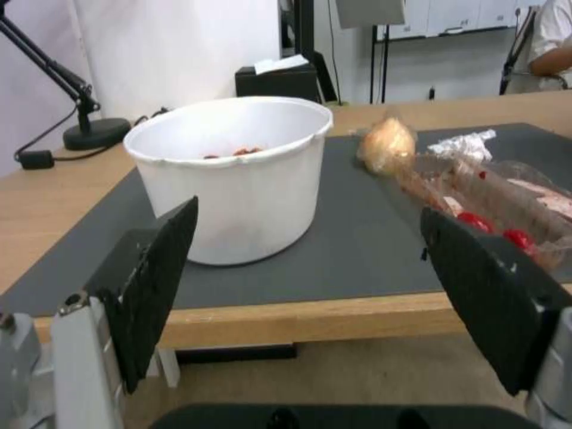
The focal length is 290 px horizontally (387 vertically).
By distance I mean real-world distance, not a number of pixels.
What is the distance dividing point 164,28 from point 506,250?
0.949 meters

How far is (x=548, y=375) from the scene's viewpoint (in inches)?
2.79

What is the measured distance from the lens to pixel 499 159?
46.1cm

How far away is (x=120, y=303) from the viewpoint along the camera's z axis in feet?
0.249

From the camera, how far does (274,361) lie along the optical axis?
1.156 m

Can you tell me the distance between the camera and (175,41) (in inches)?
33.19

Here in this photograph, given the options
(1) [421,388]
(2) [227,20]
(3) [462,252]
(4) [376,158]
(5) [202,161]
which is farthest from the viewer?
(1) [421,388]

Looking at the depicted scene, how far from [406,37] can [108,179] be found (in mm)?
2828

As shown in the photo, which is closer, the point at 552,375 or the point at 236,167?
the point at 552,375

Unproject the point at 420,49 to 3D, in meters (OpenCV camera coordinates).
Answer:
(1.339, -1.233, 2.857)

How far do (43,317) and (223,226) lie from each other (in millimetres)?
171

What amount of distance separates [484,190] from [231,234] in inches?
11.74

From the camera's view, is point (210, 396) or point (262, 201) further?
point (210, 396)

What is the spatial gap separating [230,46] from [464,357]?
1191 mm

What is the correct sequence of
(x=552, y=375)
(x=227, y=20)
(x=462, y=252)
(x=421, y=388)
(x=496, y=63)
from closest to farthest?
(x=552, y=375)
(x=462, y=252)
(x=227, y=20)
(x=421, y=388)
(x=496, y=63)

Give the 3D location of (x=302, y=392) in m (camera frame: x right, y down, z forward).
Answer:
(0.063, 0.479, 1.049)

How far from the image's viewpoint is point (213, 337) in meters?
0.257

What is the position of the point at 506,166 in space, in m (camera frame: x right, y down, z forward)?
(0.313, -0.053, 0.408)

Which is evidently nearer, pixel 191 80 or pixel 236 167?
pixel 236 167

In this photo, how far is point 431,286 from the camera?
25.9 centimetres

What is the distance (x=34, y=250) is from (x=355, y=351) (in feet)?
3.538

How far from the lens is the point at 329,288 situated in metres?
0.267

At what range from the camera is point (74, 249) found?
32.9cm
